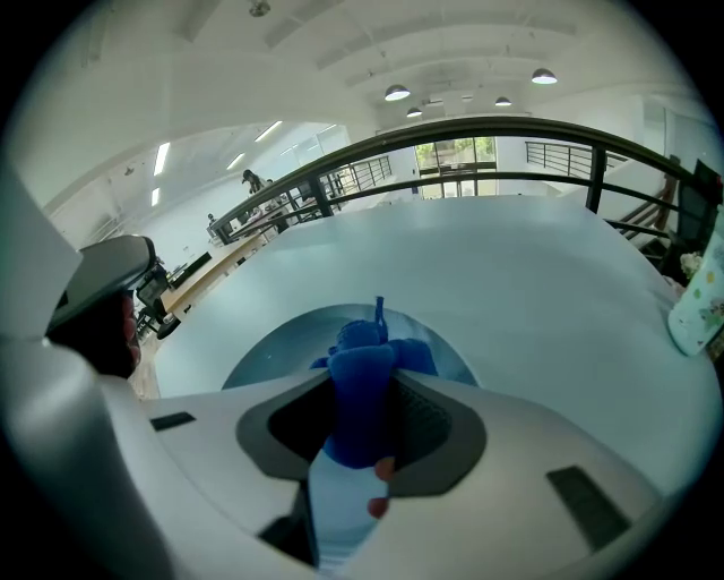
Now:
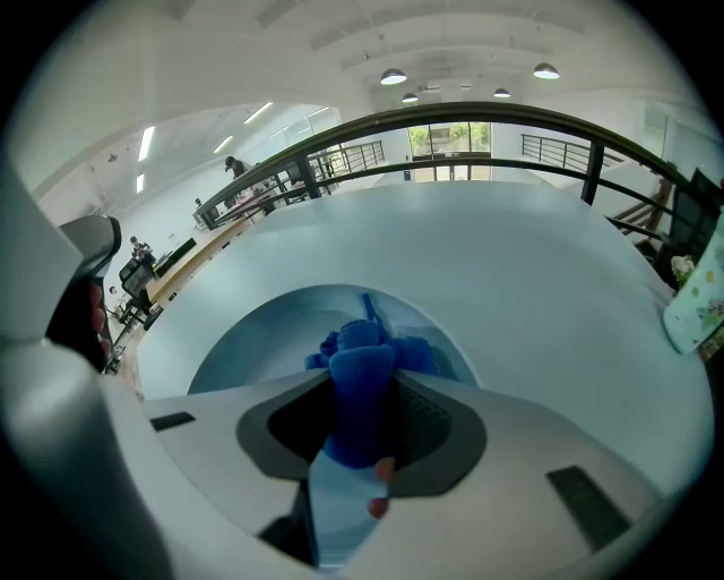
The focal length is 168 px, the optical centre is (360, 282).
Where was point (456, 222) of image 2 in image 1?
[462, 240]
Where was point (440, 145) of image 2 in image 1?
[446, 157]
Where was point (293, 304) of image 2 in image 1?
[313, 321]
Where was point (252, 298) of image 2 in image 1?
[271, 314]
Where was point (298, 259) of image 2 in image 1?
[313, 278]
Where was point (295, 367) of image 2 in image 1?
hidden
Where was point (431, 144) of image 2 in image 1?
[437, 156]
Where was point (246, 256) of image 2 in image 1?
[262, 273]
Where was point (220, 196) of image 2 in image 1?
[234, 213]
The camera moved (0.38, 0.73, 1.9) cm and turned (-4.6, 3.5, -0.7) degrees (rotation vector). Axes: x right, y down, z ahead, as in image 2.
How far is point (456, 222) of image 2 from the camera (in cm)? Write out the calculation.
Same point in image 1: (462, 240)
Lens distortion: too large to triangulate
Depth by eye ≈ 27.6 cm
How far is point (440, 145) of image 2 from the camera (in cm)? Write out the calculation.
Same point in image 1: (446, 157)
Lens distortion: too large to triangulate
Depth by eye ≈ 489.1 cm
